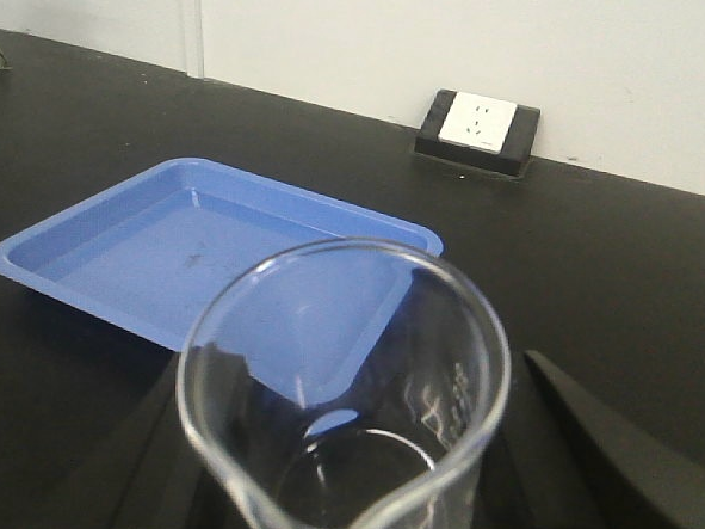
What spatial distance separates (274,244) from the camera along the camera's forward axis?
0.582 metres

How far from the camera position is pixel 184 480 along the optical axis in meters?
0.081

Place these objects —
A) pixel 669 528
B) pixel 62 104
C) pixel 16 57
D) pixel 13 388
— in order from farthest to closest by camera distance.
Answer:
pixel 16 57
pixel 62 104
pixel 13 388
pixel 669 528

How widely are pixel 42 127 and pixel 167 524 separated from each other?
0.832 meters

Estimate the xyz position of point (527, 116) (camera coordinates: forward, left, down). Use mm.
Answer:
(798, -240, -203)

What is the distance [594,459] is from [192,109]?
2.889 ft

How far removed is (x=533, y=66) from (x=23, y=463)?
2.356 feet

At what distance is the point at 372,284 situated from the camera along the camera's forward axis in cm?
12.3

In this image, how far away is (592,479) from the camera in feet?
0.268

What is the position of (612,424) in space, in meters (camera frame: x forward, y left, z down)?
(0.086, -0.037, 0.023)

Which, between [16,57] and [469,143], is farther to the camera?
[16,57]

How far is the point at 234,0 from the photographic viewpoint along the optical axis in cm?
91.6

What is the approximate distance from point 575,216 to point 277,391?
0.642m

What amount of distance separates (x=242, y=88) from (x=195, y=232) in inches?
18.14

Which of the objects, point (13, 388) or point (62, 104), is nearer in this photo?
point (13, 388)

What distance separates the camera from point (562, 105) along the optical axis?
0.791 meters

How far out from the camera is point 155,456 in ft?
0.276

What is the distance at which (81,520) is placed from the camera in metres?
0.072

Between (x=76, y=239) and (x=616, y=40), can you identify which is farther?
(x=616, y=40)

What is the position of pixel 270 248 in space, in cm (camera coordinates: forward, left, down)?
(57.1, 8.0, -1.5)

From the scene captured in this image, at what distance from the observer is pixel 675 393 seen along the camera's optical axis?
46.6cm

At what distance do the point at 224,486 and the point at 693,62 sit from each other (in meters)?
0.800

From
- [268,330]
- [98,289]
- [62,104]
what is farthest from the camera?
[62,104]
